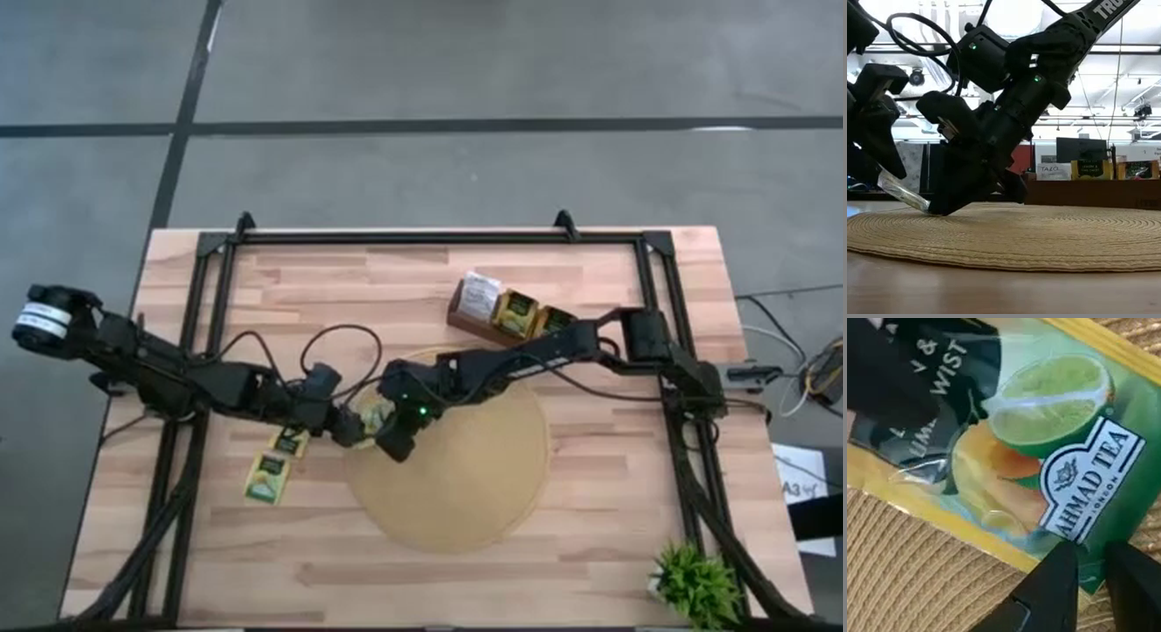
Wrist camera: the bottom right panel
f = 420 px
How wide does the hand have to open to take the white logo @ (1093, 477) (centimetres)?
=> 1.7 cm.
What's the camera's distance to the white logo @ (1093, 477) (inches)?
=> 3.6 in.
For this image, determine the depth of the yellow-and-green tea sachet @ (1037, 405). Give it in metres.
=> 0.088 m.
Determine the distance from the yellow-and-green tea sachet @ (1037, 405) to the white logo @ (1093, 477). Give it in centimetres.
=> 2.0 cm.
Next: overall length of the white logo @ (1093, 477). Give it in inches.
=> 1.1 in.
